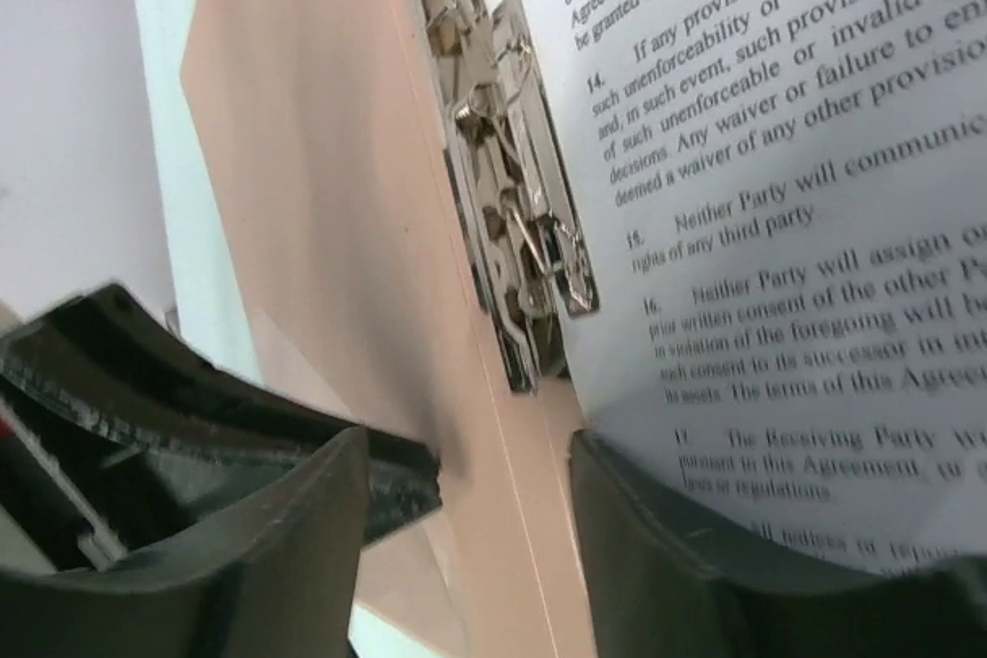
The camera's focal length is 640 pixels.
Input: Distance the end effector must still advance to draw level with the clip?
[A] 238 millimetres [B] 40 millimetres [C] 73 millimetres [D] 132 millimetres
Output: B
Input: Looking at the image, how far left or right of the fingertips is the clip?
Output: 11 millimetres to the right
